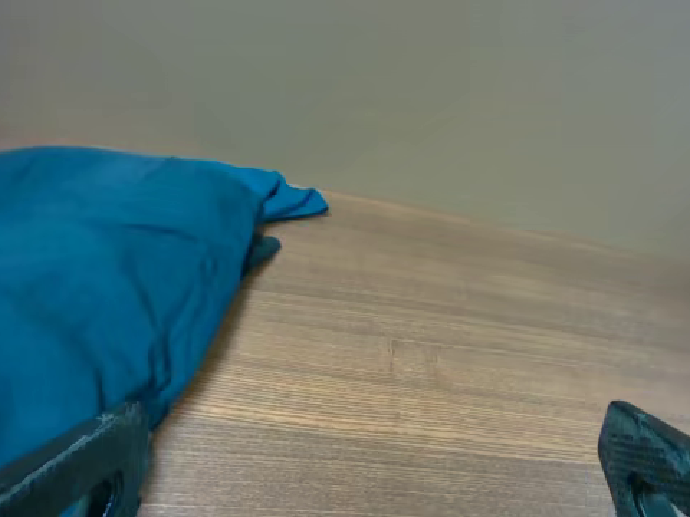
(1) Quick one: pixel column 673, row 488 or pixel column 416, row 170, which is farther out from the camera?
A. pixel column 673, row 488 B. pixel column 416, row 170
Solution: B
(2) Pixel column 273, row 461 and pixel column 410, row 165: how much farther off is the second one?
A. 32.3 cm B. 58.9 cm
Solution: A
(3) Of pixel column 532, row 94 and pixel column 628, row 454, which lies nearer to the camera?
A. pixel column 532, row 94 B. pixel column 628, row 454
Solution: B
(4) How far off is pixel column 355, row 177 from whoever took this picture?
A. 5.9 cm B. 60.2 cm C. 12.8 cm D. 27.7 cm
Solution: B
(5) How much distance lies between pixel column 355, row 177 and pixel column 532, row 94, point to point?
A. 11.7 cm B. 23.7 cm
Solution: B
